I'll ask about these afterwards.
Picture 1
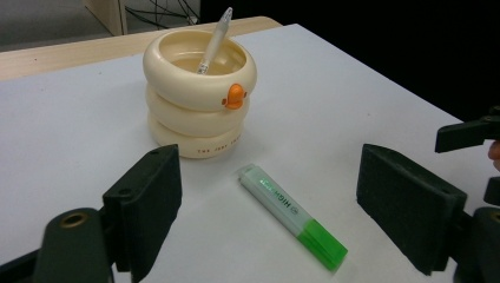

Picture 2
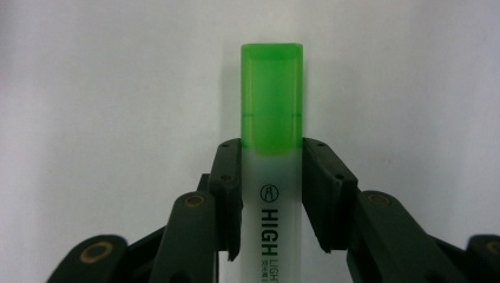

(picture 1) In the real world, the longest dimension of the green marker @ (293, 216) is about 0.121 meters.
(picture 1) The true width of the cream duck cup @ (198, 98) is 0.096 meters.
